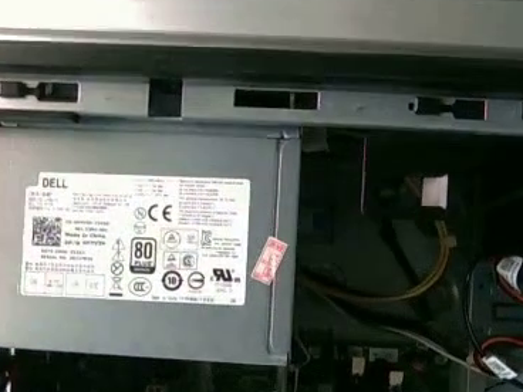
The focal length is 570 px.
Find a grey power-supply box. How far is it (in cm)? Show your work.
Pixel: (118, 240)
Opposite edges: (101, 353), (115, 126)
Size in the image = √((115 − 101)² + (353 − 126)²) = 227 px
Actual size ≈ 7.8 cm
Distance = focal length × actual size ÷ size in the image = 570 × 7.8 ÷ 227 = 19.6 cm
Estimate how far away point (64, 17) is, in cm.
17.9
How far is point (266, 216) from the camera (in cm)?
19.0
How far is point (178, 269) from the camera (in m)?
0.191
